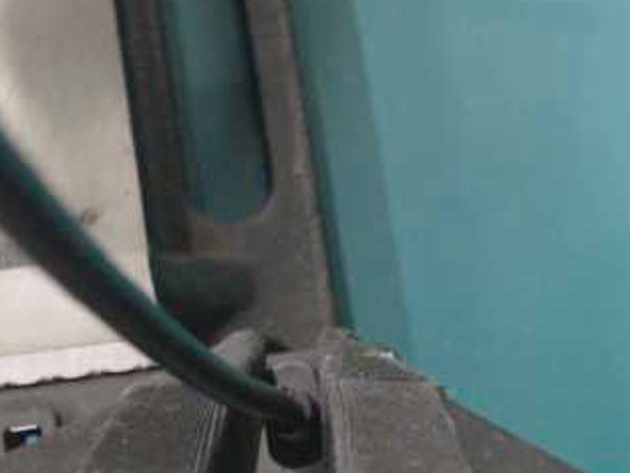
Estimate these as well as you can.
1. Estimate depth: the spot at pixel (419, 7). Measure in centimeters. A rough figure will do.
26 cm.
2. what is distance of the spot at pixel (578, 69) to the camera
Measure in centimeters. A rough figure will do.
26 cm.
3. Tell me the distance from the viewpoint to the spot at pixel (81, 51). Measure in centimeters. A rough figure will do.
23 cm.
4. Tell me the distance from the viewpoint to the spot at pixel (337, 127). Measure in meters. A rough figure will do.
0.26 m.
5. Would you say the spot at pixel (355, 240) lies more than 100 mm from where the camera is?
Yep.
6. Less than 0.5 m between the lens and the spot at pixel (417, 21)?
Yep.
